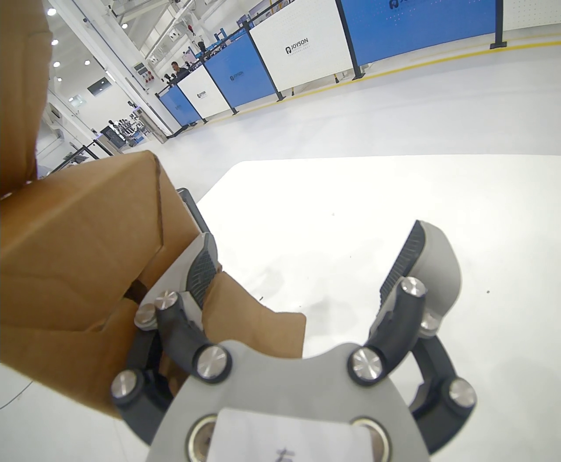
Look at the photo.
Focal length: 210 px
does the camera sit more than 6 meters from the point at x=242, y=79

no

whats closer to the camera the point at x=71, y=136 or the carton at x=86, y=246

the carton at x=86, y=246

I'm wondering how far the point at x=206, y=134 is from the carton at x=86, y=246.

4.77 meters

Depth-wise, the point at x=206, y=134 or the point at x=492, y=369: which comes first?

the point at x=492, y=369

Ranking the point at x=294, y=136 and the point at x=104, y=60 by distance from the camera, which comes out farther?

the point at x=104, y=60

How long would a straight line from the point at x=294, y=136 to the point at x=492, y=369 be?

2.47 meters

Find the distance between the point at x=217, y=102 and the camera.

4.19 meters

How far would I have to move to get from the point at x=104, y=60 to the point at x=217, y=102 in a straight line?

2.26 meters

